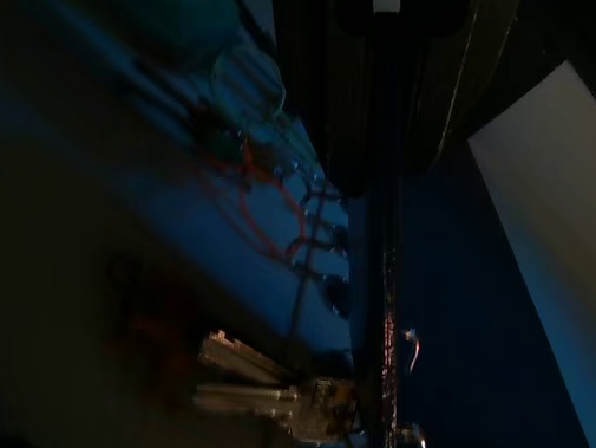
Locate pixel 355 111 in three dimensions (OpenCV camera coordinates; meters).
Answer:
(0.009, -0.018, 0.076)

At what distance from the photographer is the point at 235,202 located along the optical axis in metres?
0.215

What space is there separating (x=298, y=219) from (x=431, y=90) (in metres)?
0.173

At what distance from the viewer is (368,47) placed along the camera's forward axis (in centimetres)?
7.0

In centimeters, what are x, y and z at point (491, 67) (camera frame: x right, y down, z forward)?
(3.0, -2.4, 7.0)

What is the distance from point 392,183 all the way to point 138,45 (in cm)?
19.0

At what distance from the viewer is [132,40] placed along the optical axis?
0.739 feet

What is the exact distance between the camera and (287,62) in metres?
0.074

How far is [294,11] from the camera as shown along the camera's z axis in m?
0.069

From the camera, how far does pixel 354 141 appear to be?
8.0cm

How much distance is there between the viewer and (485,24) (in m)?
0.065

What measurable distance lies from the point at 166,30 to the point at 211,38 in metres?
0.021

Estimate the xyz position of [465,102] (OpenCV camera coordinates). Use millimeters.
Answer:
(27, -20, 74)

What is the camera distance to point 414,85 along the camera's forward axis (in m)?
0.073

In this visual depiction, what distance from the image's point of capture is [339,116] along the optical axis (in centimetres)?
7.7
